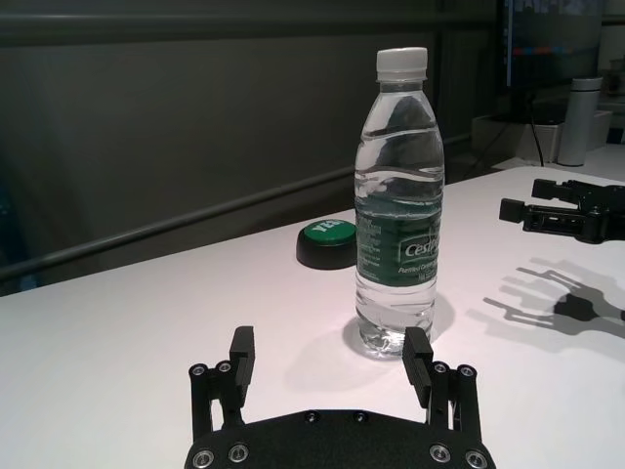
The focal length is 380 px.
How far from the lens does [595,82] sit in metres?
0.94

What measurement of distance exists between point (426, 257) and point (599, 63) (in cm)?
167.5

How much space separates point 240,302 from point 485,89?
4.304 feet

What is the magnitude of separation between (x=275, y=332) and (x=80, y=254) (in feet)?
1.56

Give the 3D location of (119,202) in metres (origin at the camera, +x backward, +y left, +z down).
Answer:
(-0.878, 0.437, -0.072)

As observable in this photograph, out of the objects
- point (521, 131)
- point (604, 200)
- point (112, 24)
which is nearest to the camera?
point (604, 200)

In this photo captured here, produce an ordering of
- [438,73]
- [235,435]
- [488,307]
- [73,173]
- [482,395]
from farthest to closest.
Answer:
[438,73], [73,173], [488,307], [482,395], [235,435]

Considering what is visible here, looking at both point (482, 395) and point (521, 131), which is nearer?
point (482, 395)

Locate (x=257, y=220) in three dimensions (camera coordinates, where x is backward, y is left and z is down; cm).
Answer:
(-111.3, 15.1, -3.9)

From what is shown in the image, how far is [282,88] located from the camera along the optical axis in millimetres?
1024

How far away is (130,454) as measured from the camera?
0.25 metres

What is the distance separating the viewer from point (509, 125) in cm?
113.6

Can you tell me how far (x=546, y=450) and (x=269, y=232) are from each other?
424mm

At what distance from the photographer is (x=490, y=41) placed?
50.60 inches

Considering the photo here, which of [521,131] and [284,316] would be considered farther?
[521,131]

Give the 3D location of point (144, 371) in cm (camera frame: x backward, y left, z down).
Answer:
(-32.0, 13.9, 11.6)

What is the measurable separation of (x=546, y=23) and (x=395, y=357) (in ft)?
3.72

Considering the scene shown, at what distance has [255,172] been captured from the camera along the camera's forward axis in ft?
3.46

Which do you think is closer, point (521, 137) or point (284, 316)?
point (284, 316)

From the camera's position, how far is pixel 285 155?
1094mm

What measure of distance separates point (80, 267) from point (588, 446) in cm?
95.4

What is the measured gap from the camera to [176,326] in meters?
0.37

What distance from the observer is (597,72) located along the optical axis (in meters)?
1.32
